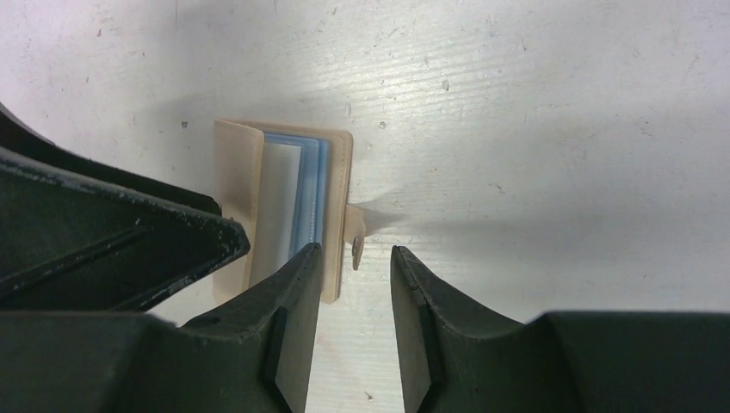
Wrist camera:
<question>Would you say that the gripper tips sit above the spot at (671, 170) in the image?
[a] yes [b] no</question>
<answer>[b]</answer>
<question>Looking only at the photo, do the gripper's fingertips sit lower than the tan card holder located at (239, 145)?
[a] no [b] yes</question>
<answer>[b]</answer>
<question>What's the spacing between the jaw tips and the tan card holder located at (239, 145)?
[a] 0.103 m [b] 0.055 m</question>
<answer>[a]</answer>
